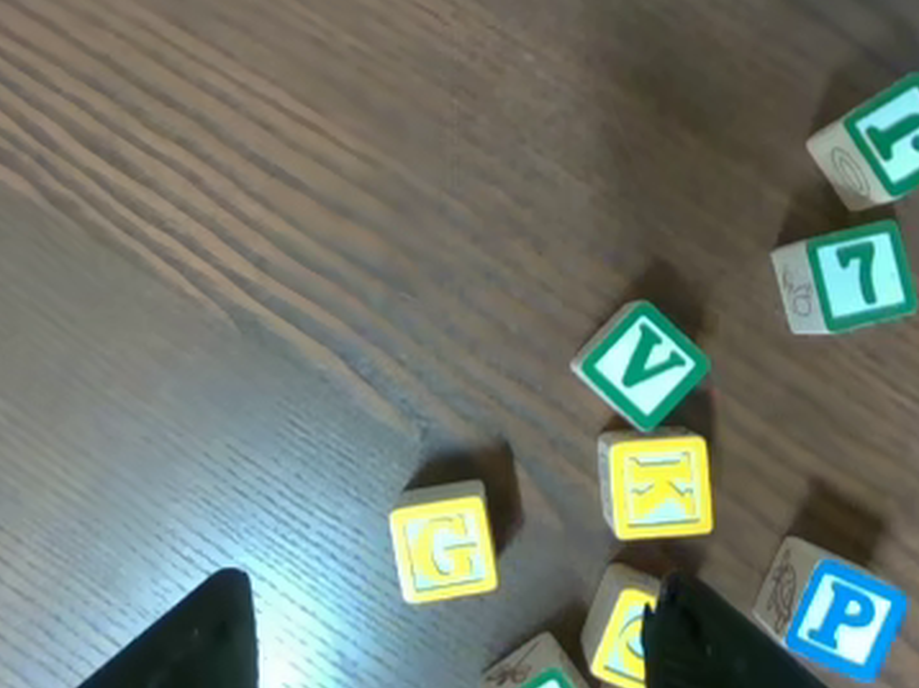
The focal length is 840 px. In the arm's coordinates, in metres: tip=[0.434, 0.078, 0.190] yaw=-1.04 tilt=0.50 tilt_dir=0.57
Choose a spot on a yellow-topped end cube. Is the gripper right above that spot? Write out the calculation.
Yellow-topped end cube: pixel (442, 517)
Going straight down, the gripper lands at: (453, 445)
Offset right in the picture ≈ -0.003 m
Offset up in the picture ≈ -0.019 m
Picture right, in the arm's axes = (cos(yaw), sin(yaw)) = (cos(-1.04), sin(-1.04)) = (0.506, -0.862)
Picture up, in the arm's axes = (-sin(yaw), cos(yaw)) = (0.862, 0.506)
Move = offset right × picture right + offset up × picture up = -0.003 × (0.506, -0.862) + (-0.019) × (0.862, 0.506) = (-0.018, -0.007) m
New position = tip + move = (0.434, 0.078) + (-0.018, -0.007) = (0.416, 0.071) m
Distance to move = √((-0.018)² + (-0.007)²) = 0.019 m
Lined up (within 0.02 m)? 0.019 < 0.02, so yes
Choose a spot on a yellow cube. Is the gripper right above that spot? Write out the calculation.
Yellow cube: pixel (653, 463)
Going straight down, the gripper lands at: (453, 445)
Offset right in the picture ≈ 0.062 m
Offset up in the picture ≈ -0.001 m
Picture right, in the arm's axes = (cos(yaw), sin(yaw)) = (cos(-1.04), sin(-1.04)) = (0.506, -0.862)
Picture up, in the arm's axes = (-sin(yaw), cos(yaw)) = (0.862, 0.506)
Move = offset right × picture right + offset up × picture up = 0.062 × (0.506, -0.862) + (-0.001) × (0.862, 0.506) = (0.031, -0.054) m
New position = tip + move = (0.434, 0.078) + (0.031, -0.054) = (0.465, 0.024) m
Distance to move = √(0.031² + (-0.054)²) = 0.062 m
Lined up (within 0.02 m)? 0.062 ≥ 0.02, so no
